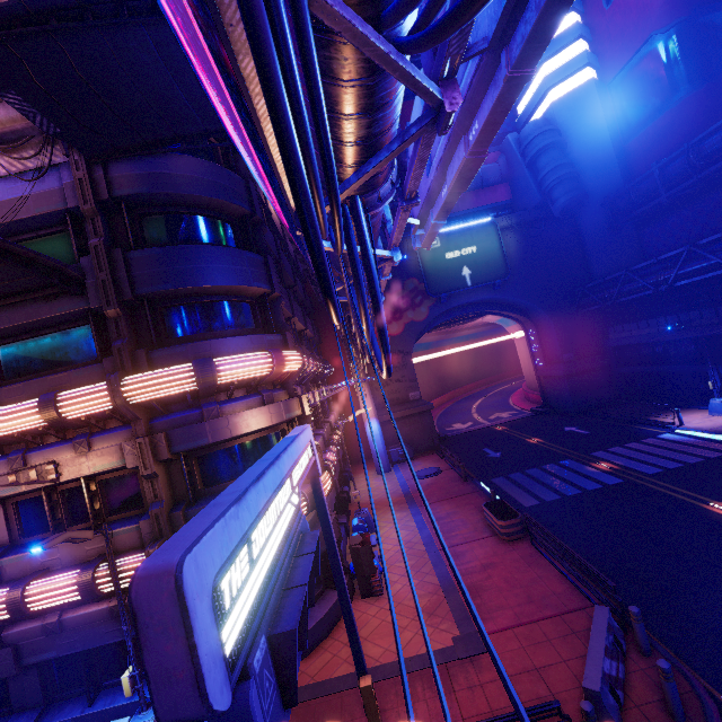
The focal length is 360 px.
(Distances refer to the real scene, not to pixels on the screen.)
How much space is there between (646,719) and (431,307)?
1105 inches

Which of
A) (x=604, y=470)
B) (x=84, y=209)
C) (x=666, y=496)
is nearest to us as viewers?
(x=84, y=209)

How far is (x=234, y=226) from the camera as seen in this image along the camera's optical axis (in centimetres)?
1329

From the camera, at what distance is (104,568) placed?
944 cm

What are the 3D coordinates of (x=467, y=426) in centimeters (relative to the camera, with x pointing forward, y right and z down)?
(3803, 1123, 695)

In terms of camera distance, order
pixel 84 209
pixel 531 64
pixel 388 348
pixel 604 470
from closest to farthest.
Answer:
pixel 531 64
pixel 388 348
pixel 84 209
pixel 604 470

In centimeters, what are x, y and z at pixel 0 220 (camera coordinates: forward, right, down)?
(1052, -1051, -409)

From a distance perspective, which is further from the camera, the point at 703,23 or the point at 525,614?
the point at 703,23

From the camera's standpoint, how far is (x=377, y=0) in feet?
9.63

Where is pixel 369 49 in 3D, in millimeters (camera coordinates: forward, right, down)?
(2975, 70, -2570)

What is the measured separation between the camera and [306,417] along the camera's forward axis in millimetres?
13797

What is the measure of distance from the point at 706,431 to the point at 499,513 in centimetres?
1500

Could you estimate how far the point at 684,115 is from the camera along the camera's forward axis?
2500 cm

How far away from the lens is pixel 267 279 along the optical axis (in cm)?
1337

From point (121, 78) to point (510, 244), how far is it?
31.5 m

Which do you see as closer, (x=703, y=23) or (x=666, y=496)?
(x=666, y=496)

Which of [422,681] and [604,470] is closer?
[422,681]

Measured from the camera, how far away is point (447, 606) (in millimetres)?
11656

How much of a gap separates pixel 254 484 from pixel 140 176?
11.6m

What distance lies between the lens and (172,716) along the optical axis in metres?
1.77

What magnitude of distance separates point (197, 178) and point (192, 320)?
4.59 meters

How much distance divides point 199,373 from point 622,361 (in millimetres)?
34406

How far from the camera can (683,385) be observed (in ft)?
85.5
